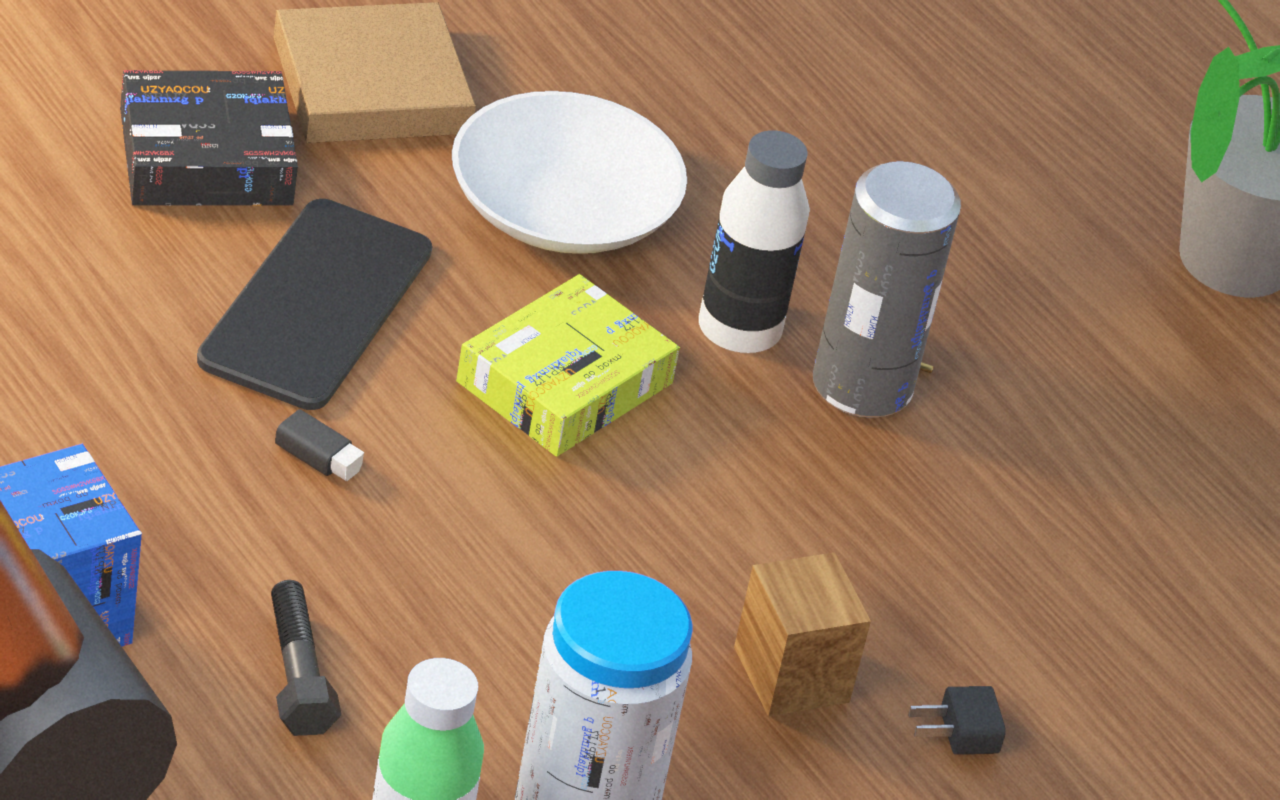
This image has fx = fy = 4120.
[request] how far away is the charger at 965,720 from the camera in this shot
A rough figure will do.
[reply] About 6 feet from the camera.
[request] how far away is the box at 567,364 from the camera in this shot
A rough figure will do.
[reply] About 7 feet from the camera.
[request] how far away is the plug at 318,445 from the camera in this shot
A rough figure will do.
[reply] About 7 feet from the camera.
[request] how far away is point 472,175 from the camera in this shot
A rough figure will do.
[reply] About 7 feet from the camera.
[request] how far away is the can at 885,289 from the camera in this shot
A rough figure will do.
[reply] About 7 feet from the camera.
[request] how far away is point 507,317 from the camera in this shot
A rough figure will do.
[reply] About 7 feet from the camera.
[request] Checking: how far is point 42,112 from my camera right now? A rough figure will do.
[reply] It's 7 feet away.
